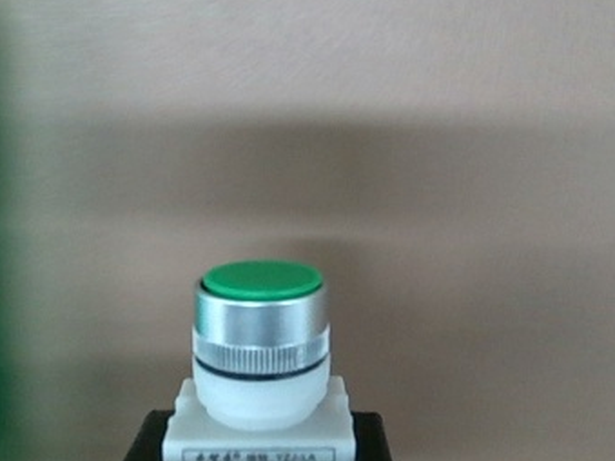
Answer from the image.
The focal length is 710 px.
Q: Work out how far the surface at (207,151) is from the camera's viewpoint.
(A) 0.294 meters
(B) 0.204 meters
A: B
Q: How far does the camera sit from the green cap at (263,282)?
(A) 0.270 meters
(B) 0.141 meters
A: B
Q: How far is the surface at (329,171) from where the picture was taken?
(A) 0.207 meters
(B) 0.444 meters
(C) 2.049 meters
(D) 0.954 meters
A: A
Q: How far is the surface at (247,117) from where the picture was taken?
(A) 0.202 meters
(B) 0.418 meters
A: A
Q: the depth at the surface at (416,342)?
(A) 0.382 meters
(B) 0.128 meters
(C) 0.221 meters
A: C
